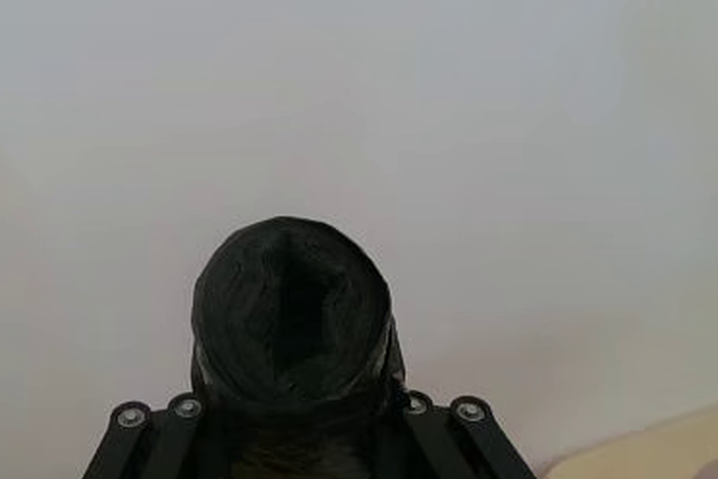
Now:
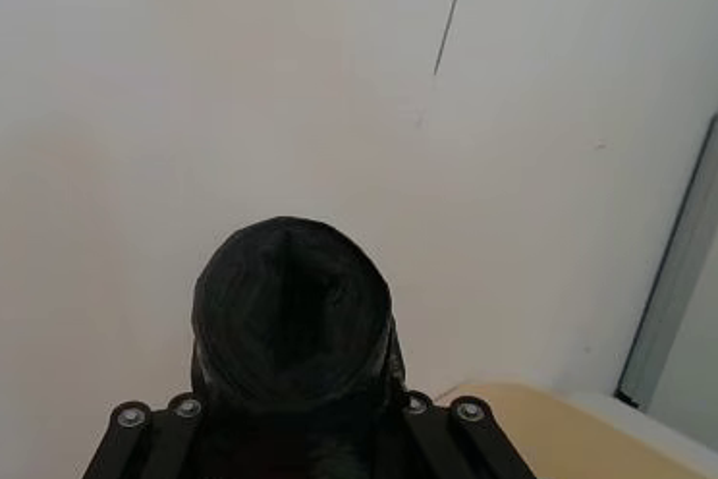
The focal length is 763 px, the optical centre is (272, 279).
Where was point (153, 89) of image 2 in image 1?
[638, 96]
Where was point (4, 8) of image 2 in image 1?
[576, 43]
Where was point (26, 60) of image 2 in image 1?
[578, 74]
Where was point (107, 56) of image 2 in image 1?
[618, 74]
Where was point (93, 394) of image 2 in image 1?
[561, 301]
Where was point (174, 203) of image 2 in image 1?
[634, 175]
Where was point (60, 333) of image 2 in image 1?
[555, 251]
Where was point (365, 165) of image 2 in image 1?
out of view
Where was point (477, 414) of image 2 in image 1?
on the gripper
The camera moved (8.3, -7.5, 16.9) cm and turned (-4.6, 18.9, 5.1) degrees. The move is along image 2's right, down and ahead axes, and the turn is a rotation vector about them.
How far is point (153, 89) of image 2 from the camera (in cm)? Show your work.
In image 1: (638, 96)
Lens distortion: small
Without the rotation = (638, 96) rotated by (4.6, -18.9, -5.1) degrees = (348, 30)
Disparity in x = 348 - 153 = 195 px
Pixels from centre = 348 - 272 = 76 px
Depth = (focal length * move right - pixels from centre * move ahead) / disparity = (763 * 8.3 - 76 * 16.9) / 195 = (6332.9 - 1284.4) / 195 = 5048.5 / 195 = 25.9 cm
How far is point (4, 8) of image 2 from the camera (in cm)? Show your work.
In image 1: (576, 43)
Lens distortion: small
Without the rotation = (576, 43) rotated by (4.6, -18.9, -5.1) degrees = (291, -22)
Disparity in x = 291 - 4 = 287 px
Pixels from centre = 291 - 272 = 19 px
Depth = (focal length * move right - pixels from centre * move ahead) / disparity = (763 * 8.3 - 19 * 16.9) / 287 = (6332.9 - 321.1) / 287 = 6011.8 / 287 = 20.9 cm
